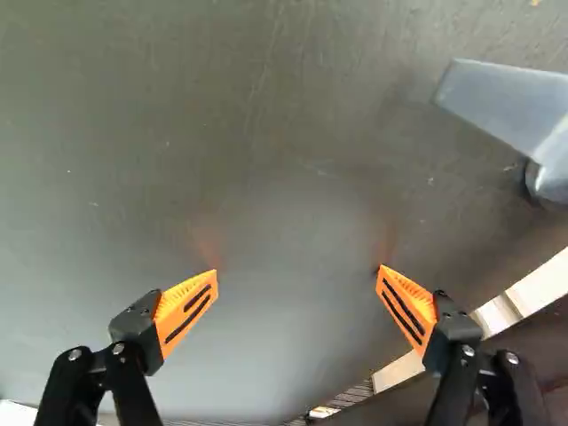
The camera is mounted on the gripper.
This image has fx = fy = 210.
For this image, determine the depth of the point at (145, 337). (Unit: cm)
Approx. 10.6 cm.
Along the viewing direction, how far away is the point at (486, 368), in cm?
Approx. 9.6 cm.
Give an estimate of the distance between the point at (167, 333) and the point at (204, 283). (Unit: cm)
Approx. 4.7 cm.
